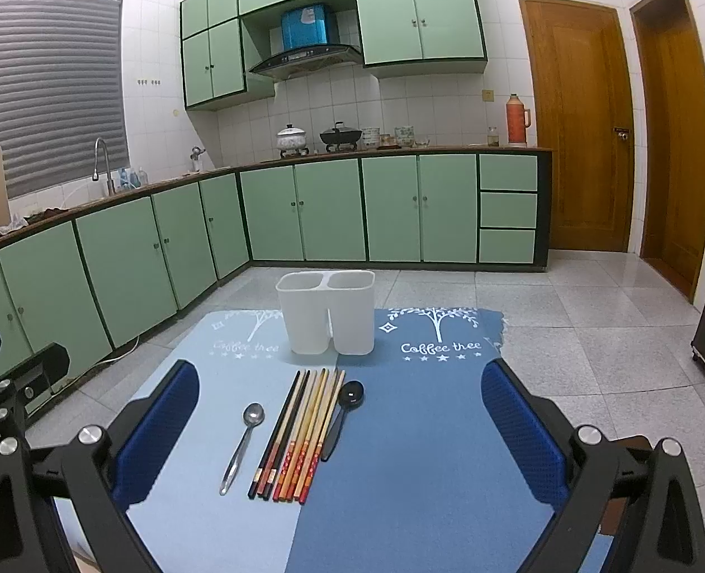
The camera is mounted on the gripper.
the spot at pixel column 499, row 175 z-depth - 182.0 centimeters
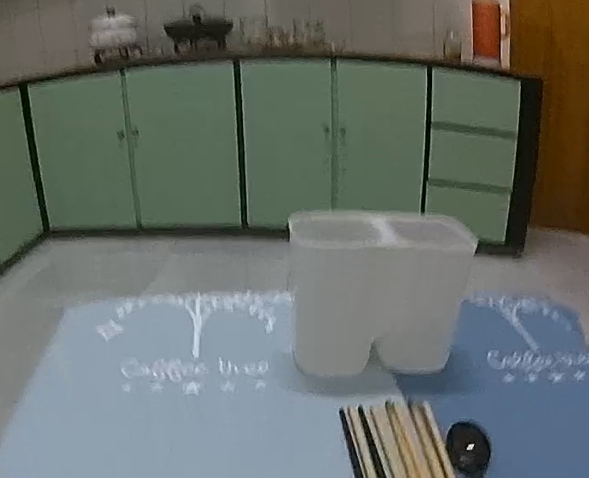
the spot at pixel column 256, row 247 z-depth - 210.3 centimeters
